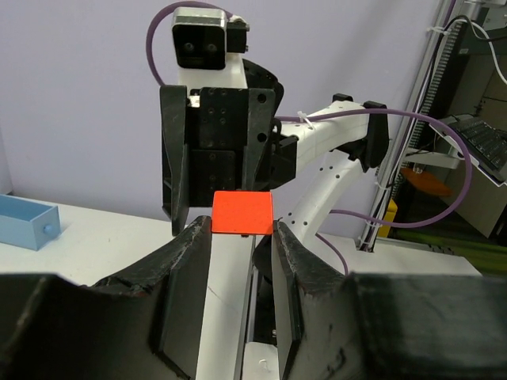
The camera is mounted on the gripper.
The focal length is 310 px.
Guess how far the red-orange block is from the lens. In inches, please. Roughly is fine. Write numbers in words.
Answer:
Six inches
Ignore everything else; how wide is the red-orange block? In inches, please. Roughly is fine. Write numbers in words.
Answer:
One inch
